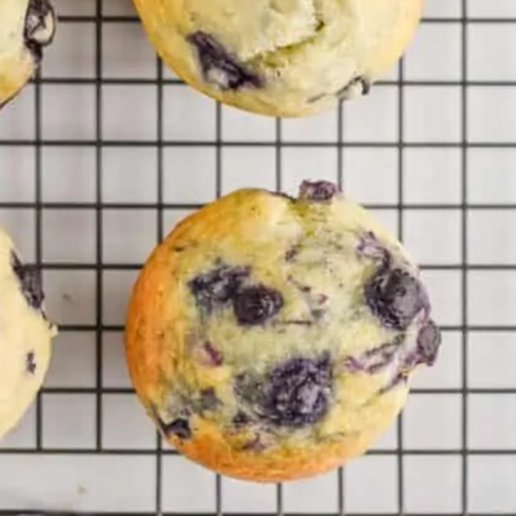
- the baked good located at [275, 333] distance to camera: 53.4 centimeters.
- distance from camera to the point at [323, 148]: 60.9 centimeters.
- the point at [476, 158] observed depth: 60.8 centimeters.
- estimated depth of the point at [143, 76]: 60.6 centimeters.
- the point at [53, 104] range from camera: 60.7 centimeters.
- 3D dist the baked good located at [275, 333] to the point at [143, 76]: 9.7 centimeters.
